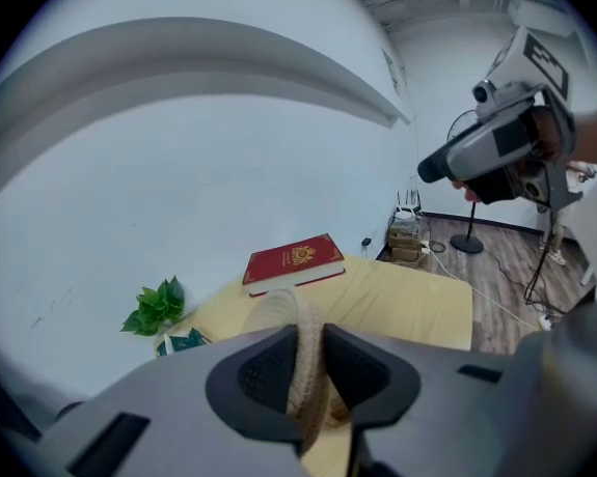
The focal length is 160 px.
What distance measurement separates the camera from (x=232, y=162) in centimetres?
46.1

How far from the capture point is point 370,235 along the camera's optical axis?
1.246m

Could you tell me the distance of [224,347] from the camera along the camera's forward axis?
61 millimetres

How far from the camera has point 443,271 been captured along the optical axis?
1070mm

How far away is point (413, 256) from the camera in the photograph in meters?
1.315

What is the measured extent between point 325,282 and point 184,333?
0.378 m

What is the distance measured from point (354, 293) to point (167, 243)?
0.508 m

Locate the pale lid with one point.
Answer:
(290, 312)

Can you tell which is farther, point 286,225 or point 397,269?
point 286,225

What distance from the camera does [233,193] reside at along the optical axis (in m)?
0.480

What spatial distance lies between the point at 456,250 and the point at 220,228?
82.42 inches

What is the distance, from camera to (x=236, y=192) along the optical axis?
0.487 meters

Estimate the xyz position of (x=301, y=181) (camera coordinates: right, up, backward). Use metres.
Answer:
(0.012, 0.248, -0.668)

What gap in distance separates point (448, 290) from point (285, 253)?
453mm

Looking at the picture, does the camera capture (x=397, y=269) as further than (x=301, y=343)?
Yes

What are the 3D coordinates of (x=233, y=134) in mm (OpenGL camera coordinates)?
(-214, 338, -444)

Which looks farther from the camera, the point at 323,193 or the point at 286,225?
the point at 323,193

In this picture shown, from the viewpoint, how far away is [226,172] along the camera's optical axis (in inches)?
17.94
